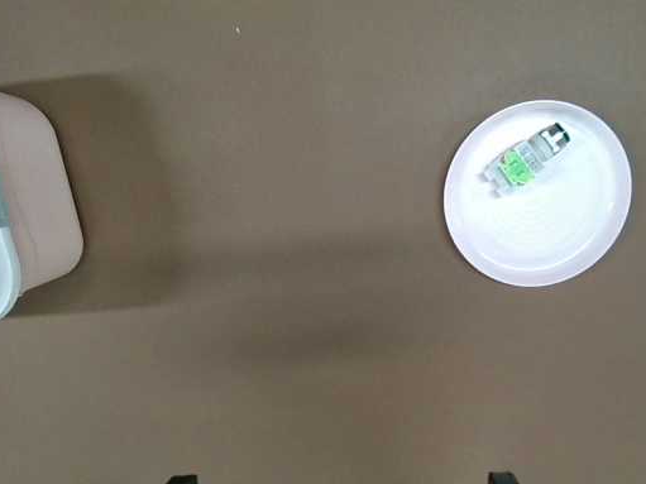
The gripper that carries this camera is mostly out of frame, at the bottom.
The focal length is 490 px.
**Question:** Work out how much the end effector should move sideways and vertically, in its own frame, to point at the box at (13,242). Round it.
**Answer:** 31 cm left, 8 cm up

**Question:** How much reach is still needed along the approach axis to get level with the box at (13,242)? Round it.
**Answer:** 29 cm

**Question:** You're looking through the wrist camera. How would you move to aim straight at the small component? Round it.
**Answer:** 16 cm right, 17 cm up

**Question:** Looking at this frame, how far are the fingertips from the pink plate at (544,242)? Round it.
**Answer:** 42 cm

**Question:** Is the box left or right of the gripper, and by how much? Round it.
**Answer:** 31 cm left

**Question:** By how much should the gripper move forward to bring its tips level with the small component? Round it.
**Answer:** 32 cm

